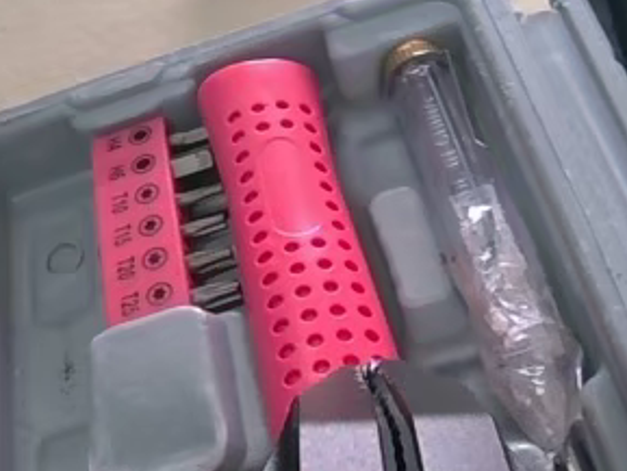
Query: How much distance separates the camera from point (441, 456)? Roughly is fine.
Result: 0.07 metres.
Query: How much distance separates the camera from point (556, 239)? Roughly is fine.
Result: 0.14 metres.
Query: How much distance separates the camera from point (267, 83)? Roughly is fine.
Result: 0.17 metres.
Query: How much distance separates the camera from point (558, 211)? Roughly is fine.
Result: 0.14 metres.
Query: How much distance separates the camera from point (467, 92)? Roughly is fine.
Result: 0.16 metres.
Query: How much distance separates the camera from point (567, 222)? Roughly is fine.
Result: 0.14 metres.
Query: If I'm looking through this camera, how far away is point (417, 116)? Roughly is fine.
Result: 0.16 metres.
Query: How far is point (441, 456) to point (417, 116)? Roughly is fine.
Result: 0.10 metres.
